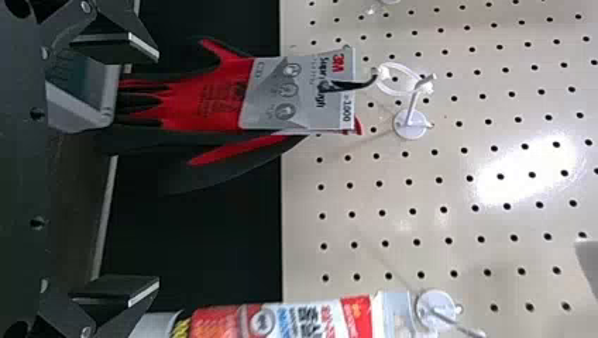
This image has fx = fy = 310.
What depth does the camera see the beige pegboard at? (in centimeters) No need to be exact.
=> about 29 cm
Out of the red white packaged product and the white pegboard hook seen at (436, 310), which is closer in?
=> the red white packaged product
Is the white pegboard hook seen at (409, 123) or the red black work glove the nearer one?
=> the red black work glove
